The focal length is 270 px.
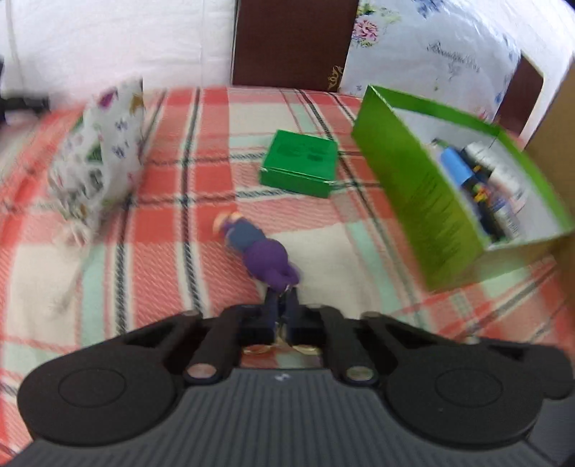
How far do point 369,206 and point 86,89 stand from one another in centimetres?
43.6

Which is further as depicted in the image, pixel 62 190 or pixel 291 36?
pixel 291 36

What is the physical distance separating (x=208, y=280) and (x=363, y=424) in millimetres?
137

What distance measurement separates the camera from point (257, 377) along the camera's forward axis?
0.196 feet

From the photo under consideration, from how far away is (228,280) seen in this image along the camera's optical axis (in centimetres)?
16.7

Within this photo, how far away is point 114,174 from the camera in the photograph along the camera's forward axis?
0.516ft

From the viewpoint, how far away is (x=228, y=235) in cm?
17.1

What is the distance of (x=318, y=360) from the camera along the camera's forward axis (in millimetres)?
142

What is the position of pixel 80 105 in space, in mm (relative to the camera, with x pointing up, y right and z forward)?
(189, -300, 286)

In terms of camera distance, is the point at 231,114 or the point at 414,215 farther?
the point at 231,114

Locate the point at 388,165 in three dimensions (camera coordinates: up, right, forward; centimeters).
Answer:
(6.1, 10.1, 22.9)

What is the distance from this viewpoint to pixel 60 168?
141mm

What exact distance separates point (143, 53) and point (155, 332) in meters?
0.391

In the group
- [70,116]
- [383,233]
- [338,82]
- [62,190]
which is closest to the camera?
[62,190]

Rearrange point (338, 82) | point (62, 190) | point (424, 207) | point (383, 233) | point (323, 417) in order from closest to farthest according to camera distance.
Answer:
point (323, 417)
point (62, 190)
point (424, 207)
point (383, 233)
point (338, 82)

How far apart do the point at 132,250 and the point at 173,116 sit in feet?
0.612

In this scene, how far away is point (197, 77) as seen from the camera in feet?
1.132

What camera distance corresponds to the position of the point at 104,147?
0.517ft

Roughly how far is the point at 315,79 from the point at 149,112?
0.254 m

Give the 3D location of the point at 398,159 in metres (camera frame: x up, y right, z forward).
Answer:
(0.063, 0.103, 0.213)

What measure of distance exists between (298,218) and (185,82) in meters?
0.305

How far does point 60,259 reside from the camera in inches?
5.79

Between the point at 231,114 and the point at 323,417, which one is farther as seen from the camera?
the point at 231,114
